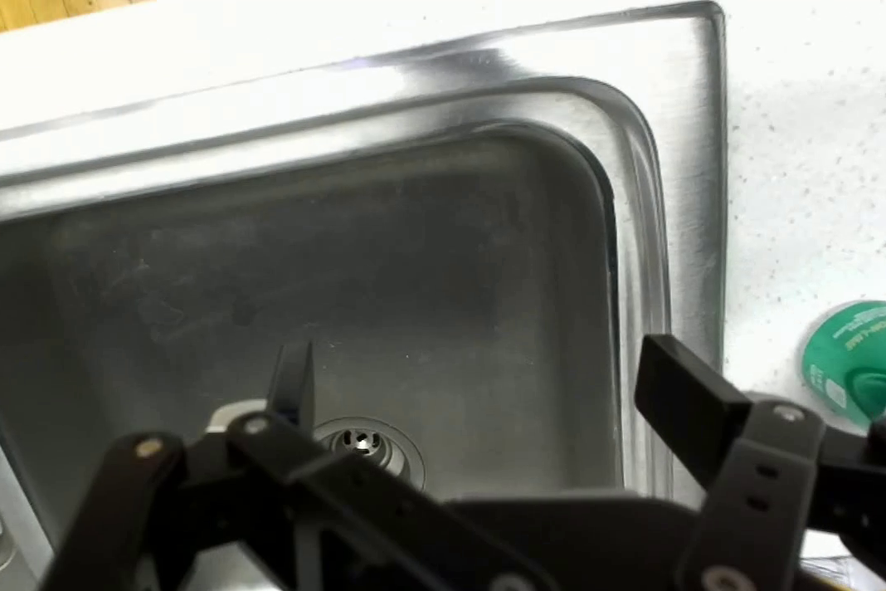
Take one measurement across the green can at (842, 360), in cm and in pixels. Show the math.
Actual size ≈ 5.4 cm
Edges: (842, 305), (842, 416)
Size in pixels = 416 − 305 = 111 px
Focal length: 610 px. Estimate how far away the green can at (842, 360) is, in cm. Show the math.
Depth = focal length × actual size ÷ size in pixels = 610 × 5.4 ÷ 111 = 29.7 cm
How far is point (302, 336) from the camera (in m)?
0.47
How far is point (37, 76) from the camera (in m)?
0.28
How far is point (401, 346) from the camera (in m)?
0.47
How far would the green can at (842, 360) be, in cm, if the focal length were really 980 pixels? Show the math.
Depth = focal length × actual size ÷ size in pixels = 980 × 5.4 ÷ 111 = 47.7 cm
